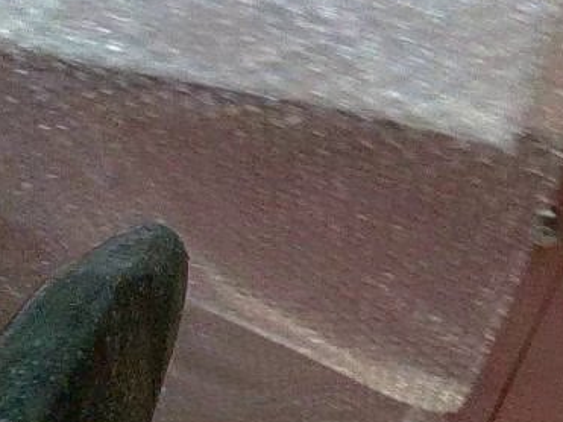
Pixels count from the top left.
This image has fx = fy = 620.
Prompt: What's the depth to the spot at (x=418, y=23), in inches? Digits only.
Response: 8.6

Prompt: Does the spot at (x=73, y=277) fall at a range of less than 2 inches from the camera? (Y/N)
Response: N

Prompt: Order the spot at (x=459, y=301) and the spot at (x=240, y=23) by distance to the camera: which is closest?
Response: spot at (x=240, y=23)

